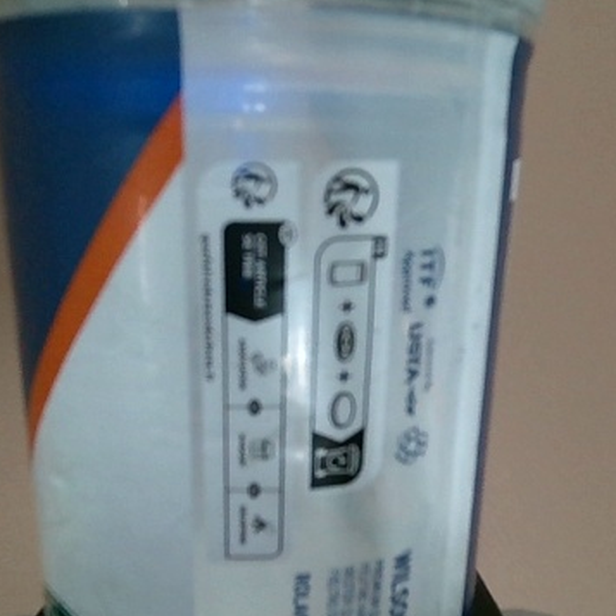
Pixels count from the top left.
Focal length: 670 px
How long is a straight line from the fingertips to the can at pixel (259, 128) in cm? 12.1 centimetres
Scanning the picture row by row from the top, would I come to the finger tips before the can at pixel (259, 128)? no
